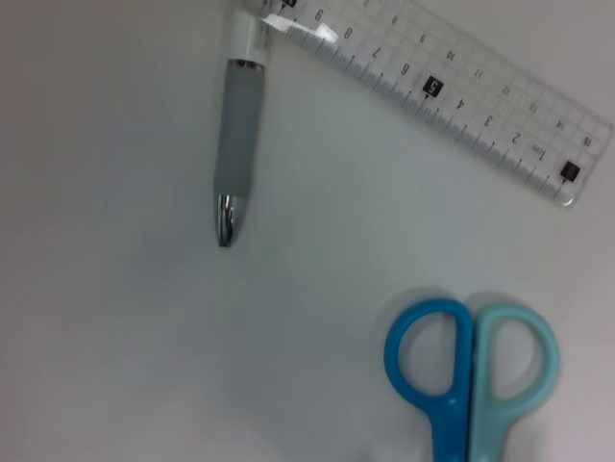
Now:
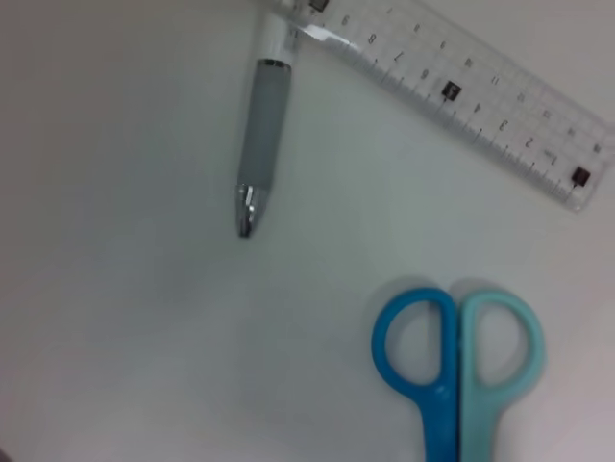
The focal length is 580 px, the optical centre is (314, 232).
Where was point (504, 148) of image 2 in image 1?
[490, 145]
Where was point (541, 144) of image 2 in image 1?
[529, 139]
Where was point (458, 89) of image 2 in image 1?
[440, 84]
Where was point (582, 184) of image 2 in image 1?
[572, 179]
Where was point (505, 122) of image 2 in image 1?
[491, 118]
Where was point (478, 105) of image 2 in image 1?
[461, 100]
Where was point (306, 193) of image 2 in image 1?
[285, 199]
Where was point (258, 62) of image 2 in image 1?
[229, 62]
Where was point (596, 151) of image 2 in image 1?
[586, 144]
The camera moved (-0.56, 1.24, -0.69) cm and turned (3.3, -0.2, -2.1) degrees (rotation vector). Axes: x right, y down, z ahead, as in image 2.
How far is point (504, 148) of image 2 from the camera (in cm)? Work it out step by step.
Same point in image 1: (490, 145)
Lens distortion: small
Corrected for the turn = (490, 145) rotated by (-3.3, 0.2, 2.1) degrees = (493, 185)
Shift in y = 185 - 148 = 37 px
Pixels from centre = 185 - 232 = -47 px
Depth = (focal length * move down - pixels from centre * move ahead) / shift = (580 * 1.24 - (-47) * (-0.69)) / 37 = (719.2 - 32.43) / 37 = 686.77 / 37 = 18.6 cm
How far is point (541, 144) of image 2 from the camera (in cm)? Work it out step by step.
Same point in image 1: (529, 139)
Lens distortion: small
Corrected for the turn = (529, 139) rotated by (-3.3, 0.2, 2.1) degrees = (532, 181)
Shift in y = 181 - 144 = 37 px
Pixels from centre = 181 - 232 = -51 px
Depth = (focal length * move down - pixels from centre * move ahead) / shift = (580 * 1.24 - (-51) * (-0.69)) / 37 = (719.2 - 35.19) / 37 = 684.01 / 37 = 18.5 cm
